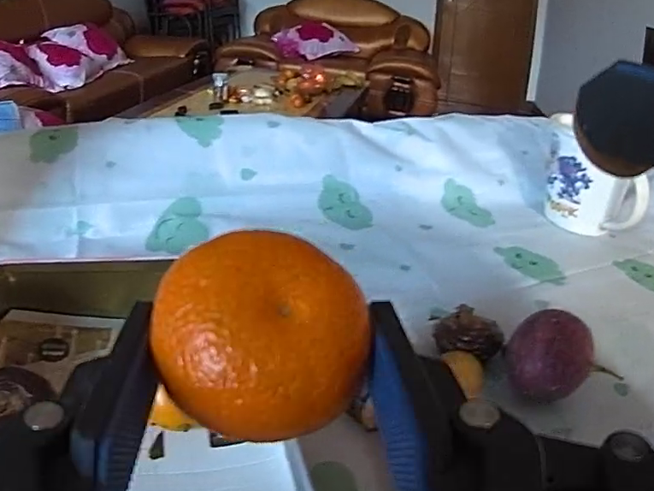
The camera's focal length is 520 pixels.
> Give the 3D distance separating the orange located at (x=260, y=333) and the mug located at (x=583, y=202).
approximately 17.2 inches
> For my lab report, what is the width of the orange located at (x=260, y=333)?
approximately 1.7 inches
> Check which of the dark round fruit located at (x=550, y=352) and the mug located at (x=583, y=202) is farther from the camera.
the mug
